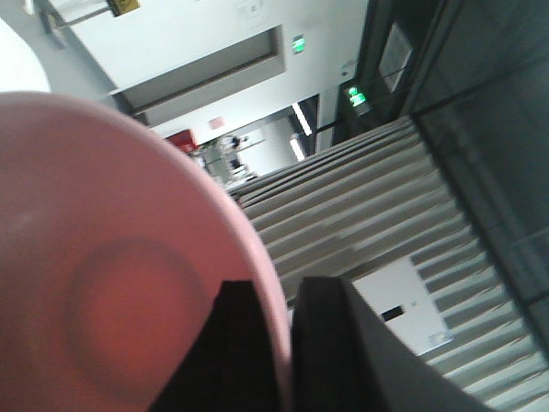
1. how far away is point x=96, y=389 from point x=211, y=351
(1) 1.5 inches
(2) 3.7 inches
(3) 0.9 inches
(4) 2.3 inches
(2)
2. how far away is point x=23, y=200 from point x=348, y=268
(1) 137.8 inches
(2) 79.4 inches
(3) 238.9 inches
(1)
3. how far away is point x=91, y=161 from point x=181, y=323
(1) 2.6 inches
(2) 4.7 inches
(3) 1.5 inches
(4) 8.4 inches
(1)
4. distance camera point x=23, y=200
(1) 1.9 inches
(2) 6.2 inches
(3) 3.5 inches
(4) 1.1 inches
(2)
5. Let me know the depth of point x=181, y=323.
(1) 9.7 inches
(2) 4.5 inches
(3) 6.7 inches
(3)
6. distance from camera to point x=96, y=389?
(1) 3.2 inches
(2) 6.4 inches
(2)
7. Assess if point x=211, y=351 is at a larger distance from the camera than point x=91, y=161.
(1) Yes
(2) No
(2)
